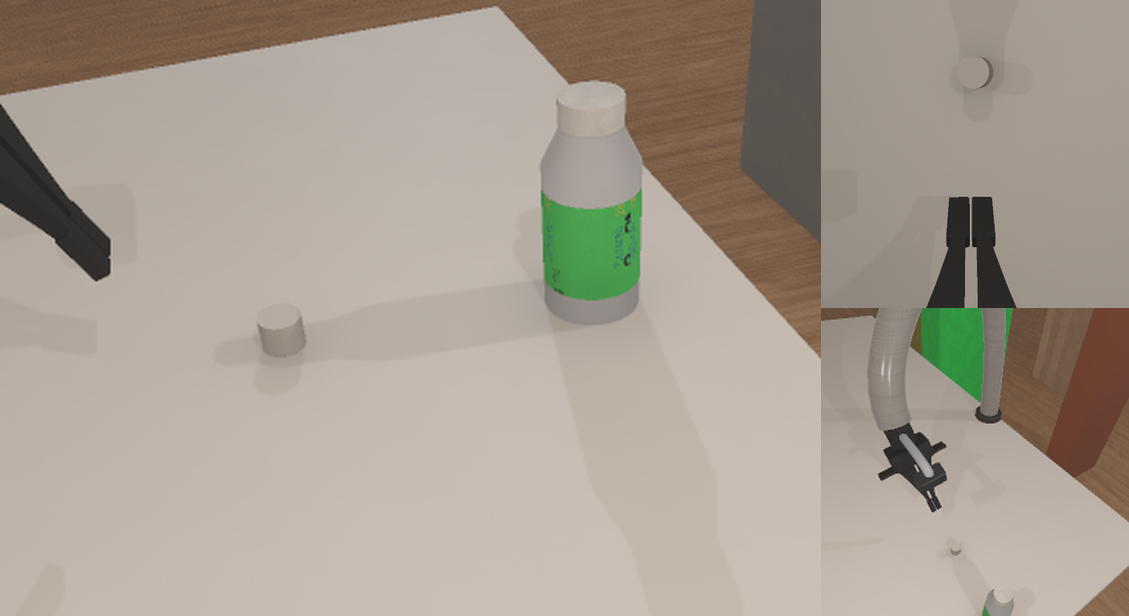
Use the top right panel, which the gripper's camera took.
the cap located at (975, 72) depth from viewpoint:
0.217 meters
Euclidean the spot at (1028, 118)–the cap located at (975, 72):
0.050 meters
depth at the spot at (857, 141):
0.268 meters
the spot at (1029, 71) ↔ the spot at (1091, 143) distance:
0.065 meters
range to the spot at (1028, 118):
0.233 meters
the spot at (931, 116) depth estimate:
0.249 meters
